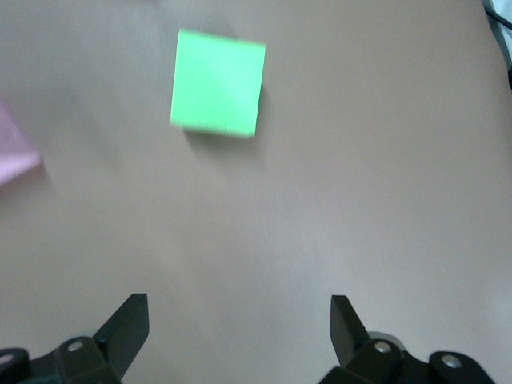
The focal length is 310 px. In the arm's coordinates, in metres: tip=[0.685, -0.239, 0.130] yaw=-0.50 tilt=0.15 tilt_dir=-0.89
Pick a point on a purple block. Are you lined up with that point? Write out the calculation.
Purple block: pixel (20, 156)
Spot straight below the gripper: (228, 240)
Offset right in the picture ≈ -0.168 m
Offset up in the picture ≈ 0.084 m
Picture right, in the arm's axes = (cos(yaw), sin(yaw)) = (cos(-0.50), sin(-0.50)) = (0.878, -0.479)
Picture up, in the arm's axes = (-sin(yaw), cos(yaw)) = (0.479, 0.878)
Move = offset right · picture right + offset up · picture up = -0.168 · (0.878, -0.479) + 0.084 · (0.479, 0.878) = (-0.107, 0.154) m
Goal = tip + move = (0.685, -0.239) + (-0.107, 0.154) = (0.578, -0.085) m
Length of the move = √((-0.107)² + 0.154²) = 0.188 m
Lined up (within 0.02 m)? 0.188 ≥ 0.02, so no
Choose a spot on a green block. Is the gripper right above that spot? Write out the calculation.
Green block: pixel (219, 70)
Spot straight below the gripper: (228, 240)
Offset right in the picture ≈ -0.005 m
Offset up in the picture ≈ 0.140 m
Picture right, in the arm's axes = (cos(yaw), sin(yaw)) = (cos(-0.50), sin(-0.50)) = (0.878, -0.479)
Picture up, in the arm's axes = (-sin(yaw), cos(yaw)) = (0.479, 0.878)
Move = offset right · picture right + offset up · picture up = -0.005 · (0.878, -0.479) + 0.140 · (0.479, 0.878) = (0.063, 0.125) m
Goal = tip + move = (0.685, -0.239) + (0.063, 0.125) = (0.748, -0.114) m
Length of the move = √(0.063² + 0.125²) = 0.140 m
Lined up (within 0.02 m)? 0.140 ≥ 0.02, so no
